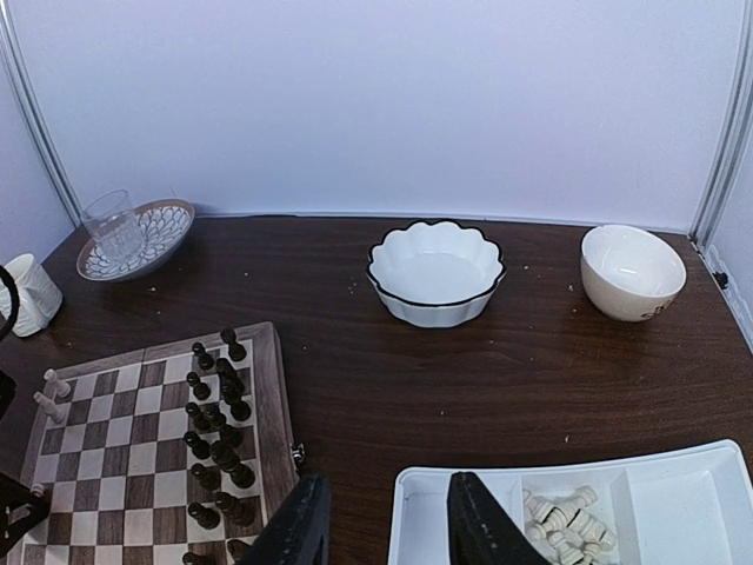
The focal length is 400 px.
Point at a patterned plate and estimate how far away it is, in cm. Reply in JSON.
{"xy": [166, 220], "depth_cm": 58.5}
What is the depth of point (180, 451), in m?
0.27
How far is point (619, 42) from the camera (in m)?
0.37
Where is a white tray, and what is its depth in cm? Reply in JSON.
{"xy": [678, 506], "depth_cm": 21.5}
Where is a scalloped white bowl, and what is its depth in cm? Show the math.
Location: (435, 273)
Edge pixels: (370, 278), (505, 271)
Span in the image = √((505 − 370)² + (278 − 271)²) = 135 px
Real span ≈ 13.4 cm
Depth = focal length × real span ÷ span in the image = 400 × 13.4 ÷ 135 = 39.7 cm
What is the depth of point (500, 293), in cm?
42.0
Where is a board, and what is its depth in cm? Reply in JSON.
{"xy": [111, 465], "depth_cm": 26.0}
